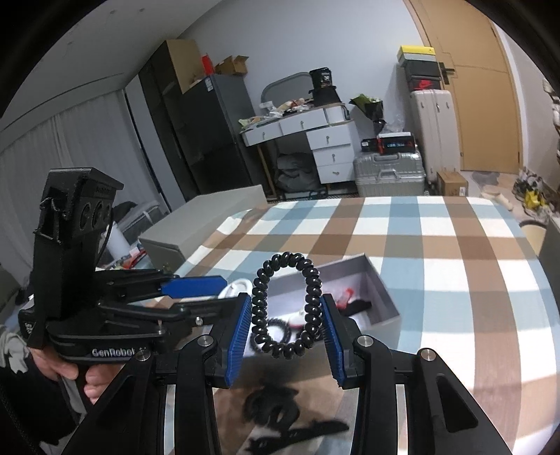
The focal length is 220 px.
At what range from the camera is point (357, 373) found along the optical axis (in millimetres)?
64

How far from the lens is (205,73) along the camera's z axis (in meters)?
1.72

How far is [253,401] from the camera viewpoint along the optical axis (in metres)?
0.15

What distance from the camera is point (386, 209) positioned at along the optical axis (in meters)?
0.42

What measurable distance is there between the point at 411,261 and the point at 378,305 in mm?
121

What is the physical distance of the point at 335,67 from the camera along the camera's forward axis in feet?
4.74

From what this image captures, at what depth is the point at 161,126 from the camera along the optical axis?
218.0 centimetres

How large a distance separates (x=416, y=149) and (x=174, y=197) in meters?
3.04

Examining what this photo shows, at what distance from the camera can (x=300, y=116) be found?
1.47 metres

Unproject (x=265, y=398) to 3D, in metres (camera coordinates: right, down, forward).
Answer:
(-0.018, 0.136, 0.153)

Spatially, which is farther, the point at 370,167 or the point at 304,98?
the point at 304,98

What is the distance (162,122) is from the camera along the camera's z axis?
84.13 inches

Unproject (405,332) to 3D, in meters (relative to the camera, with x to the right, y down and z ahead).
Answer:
(0.127, 0.095, 0.192)

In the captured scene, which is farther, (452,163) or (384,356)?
(452,163)

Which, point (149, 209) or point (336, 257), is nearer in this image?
point (336, 257)

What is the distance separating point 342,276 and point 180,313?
182mm

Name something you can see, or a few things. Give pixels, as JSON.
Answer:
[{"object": "black coil bracelet", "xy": [287, 307]}]

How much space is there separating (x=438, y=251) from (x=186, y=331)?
334mm
